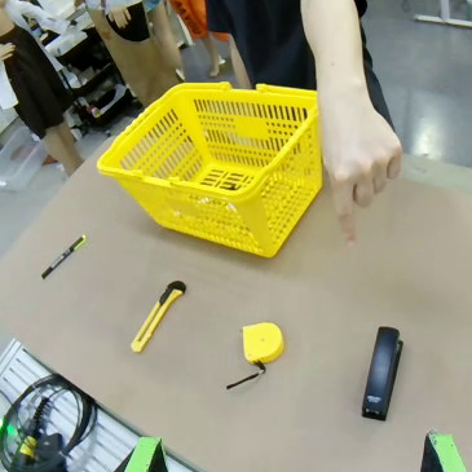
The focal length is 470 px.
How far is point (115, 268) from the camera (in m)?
0.88
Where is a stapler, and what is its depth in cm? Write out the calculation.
Position in the image: (383, 373)
Opposite edges: (372, 418), (393, 327)
Span in the image = √((393 − 372)² + (418 − 327)²) = 93 px
Actual span ≈ 12.0 cm
Depth = focal length × actual span / span in the image = 470 × 12.0 / 93 = 60.6 cm
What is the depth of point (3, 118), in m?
3.58
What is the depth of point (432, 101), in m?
2.40
